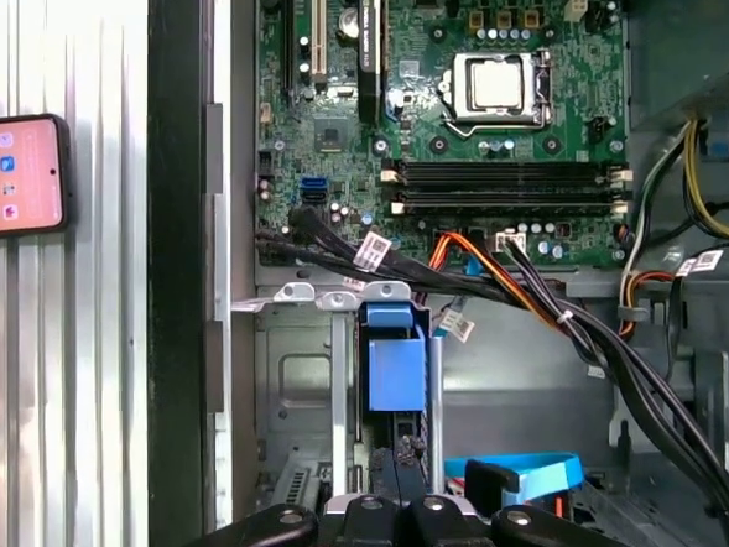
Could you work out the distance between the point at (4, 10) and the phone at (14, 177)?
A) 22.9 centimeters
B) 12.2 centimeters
B)
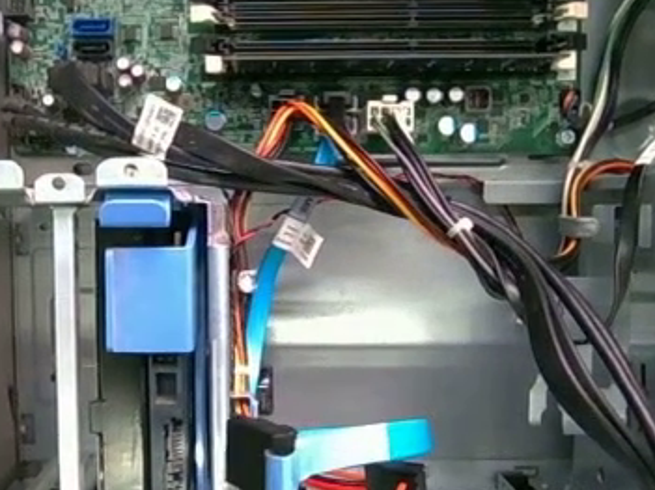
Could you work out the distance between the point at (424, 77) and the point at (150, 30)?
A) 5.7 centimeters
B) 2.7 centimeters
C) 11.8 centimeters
C)
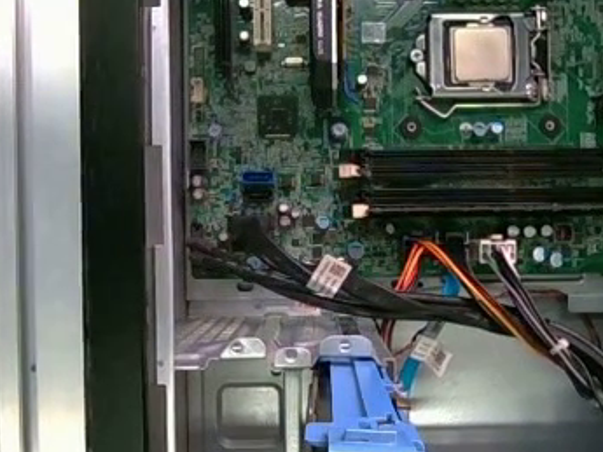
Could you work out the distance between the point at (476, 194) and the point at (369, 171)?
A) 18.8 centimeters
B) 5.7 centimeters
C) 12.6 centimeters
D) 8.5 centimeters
B)
